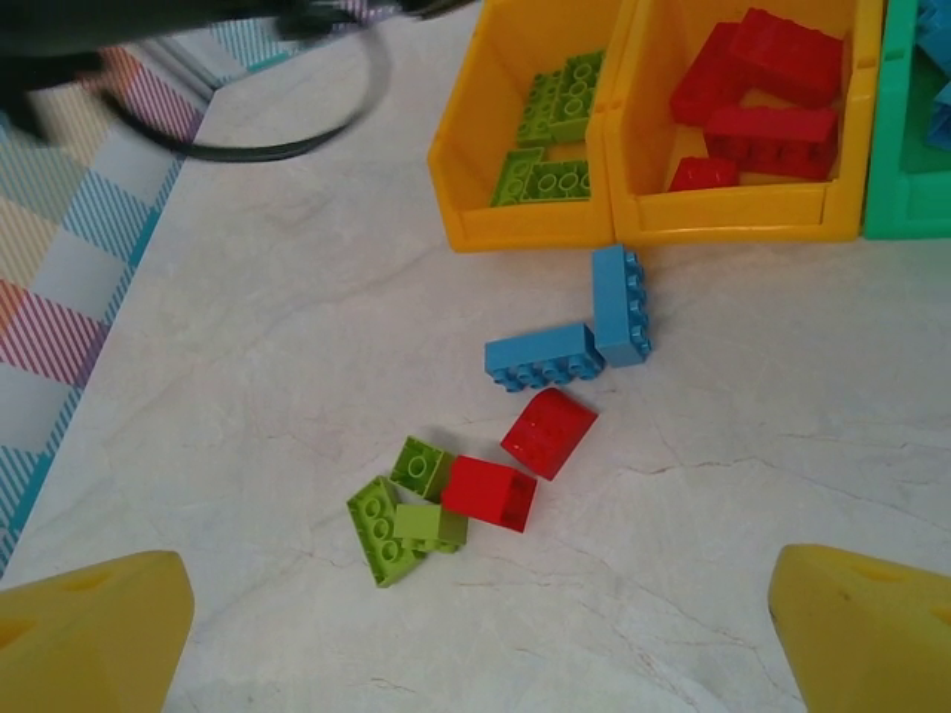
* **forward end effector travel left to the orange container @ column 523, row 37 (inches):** 16.5
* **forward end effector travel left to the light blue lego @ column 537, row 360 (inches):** 9.1
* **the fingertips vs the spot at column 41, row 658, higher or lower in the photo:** higher
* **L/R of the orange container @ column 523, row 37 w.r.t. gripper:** right
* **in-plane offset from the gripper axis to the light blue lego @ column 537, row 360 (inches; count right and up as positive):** 1.4, -3.0
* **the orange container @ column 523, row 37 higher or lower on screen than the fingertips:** higher
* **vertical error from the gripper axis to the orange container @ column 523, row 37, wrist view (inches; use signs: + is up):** 3.8
